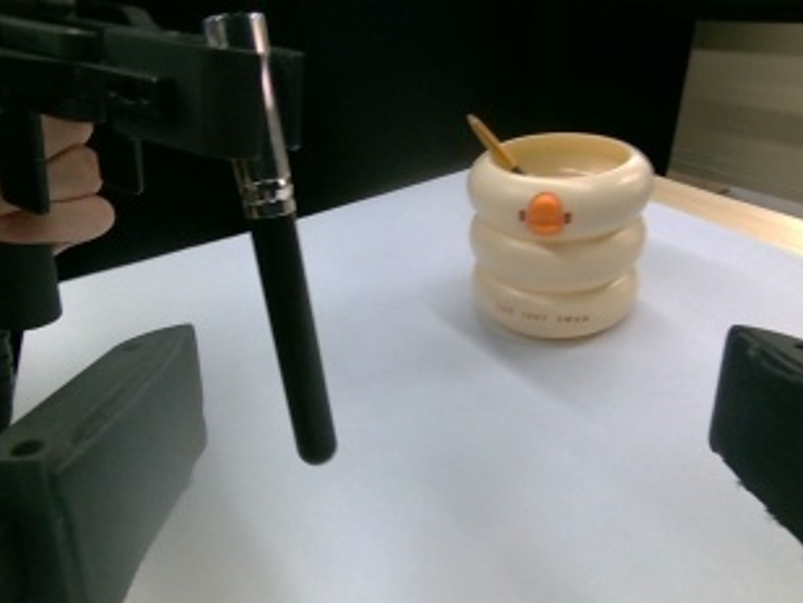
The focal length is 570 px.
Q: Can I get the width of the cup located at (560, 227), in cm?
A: 9.5 cm
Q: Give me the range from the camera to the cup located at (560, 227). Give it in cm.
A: 28.5 cm
